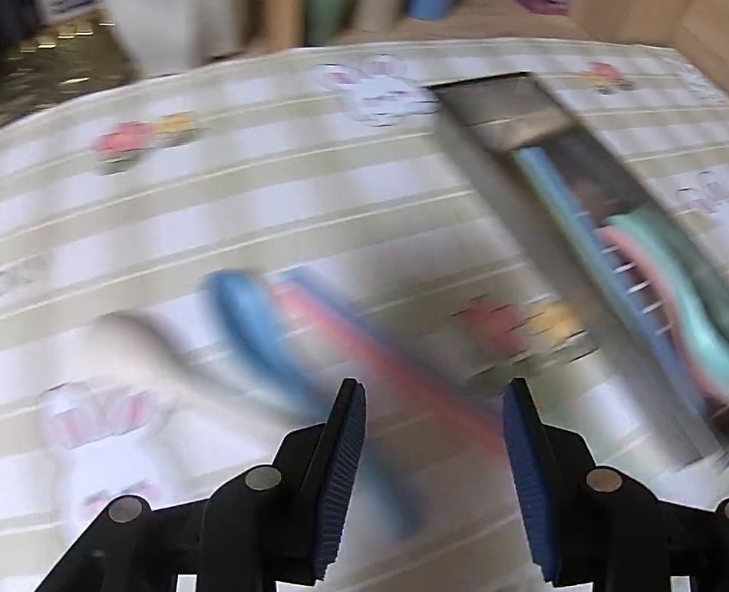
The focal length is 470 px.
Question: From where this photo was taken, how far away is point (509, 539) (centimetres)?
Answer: Approx. 18.6 centimetres.

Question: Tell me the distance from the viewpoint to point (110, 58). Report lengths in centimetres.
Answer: Approx. 40.1 centimetres.

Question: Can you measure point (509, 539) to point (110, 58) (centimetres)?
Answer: Approx. 53.4 centimetres.

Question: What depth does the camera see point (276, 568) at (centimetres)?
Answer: Approx. 6.9 centimetres.

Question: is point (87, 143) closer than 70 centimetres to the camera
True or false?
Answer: True.

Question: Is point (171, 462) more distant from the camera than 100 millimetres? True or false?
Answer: True.

